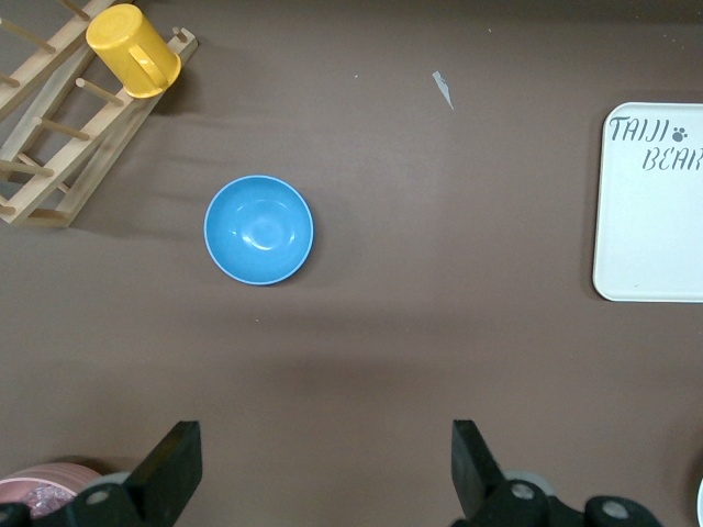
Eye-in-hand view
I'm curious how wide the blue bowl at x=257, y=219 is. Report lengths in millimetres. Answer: 134 millimetres
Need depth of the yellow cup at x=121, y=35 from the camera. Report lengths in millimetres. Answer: 437 millimetres
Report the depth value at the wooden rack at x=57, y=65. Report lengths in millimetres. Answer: 512 millimetres
